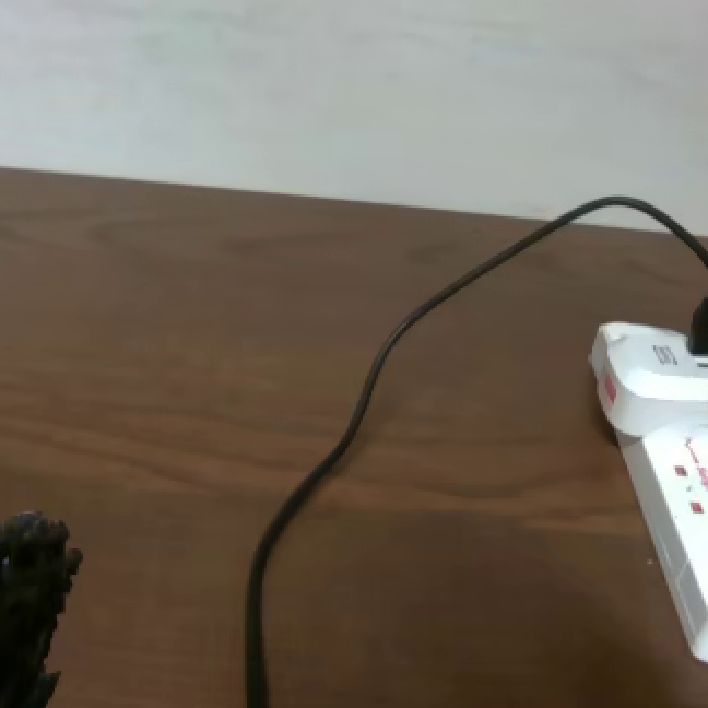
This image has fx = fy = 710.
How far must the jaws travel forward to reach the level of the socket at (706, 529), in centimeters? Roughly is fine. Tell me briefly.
It's 16 cm.
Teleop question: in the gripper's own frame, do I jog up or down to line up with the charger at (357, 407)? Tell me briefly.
It's down.
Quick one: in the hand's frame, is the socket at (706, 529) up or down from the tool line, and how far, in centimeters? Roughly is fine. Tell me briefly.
Shift 13 cm down.
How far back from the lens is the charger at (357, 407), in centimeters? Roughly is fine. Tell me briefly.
Maybe 38 cm.
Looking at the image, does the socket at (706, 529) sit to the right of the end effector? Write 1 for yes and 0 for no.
1
